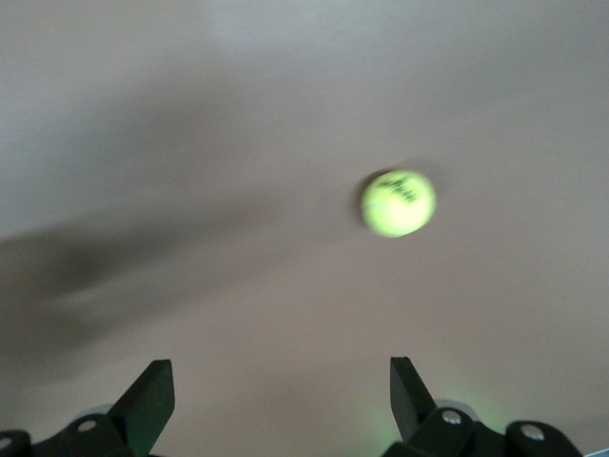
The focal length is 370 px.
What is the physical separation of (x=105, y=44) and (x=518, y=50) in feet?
1.293

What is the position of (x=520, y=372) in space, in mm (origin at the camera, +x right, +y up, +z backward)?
(347, -232, -594)

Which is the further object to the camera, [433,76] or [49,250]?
[49,250]

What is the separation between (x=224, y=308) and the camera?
1.517 feet

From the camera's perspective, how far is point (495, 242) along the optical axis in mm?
471

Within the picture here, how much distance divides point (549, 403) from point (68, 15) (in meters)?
0.861

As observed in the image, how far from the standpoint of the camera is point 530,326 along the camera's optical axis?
54.9 cm

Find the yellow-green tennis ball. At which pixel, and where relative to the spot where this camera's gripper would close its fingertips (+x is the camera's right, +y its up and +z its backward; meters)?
(399, 202), offset (0.103, 0.087, -0.202)

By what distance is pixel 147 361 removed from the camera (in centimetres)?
48.3

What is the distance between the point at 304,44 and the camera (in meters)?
0.341

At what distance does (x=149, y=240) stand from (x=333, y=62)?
27.0 cm

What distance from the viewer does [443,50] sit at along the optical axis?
0.360 metres

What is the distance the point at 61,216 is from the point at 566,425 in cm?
88.2

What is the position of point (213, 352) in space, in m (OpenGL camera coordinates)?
(-0.125, -0.164, -0.492)

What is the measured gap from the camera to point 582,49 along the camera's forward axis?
0.376 meters

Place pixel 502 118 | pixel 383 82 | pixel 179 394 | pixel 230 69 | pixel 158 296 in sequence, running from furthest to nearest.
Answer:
pixel 179 394, pixel 158 296, pixel 502 118, pixel 383 82, pixel 230 69

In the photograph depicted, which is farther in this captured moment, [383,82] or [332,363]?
[332,363]

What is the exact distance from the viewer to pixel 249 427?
56.9cm
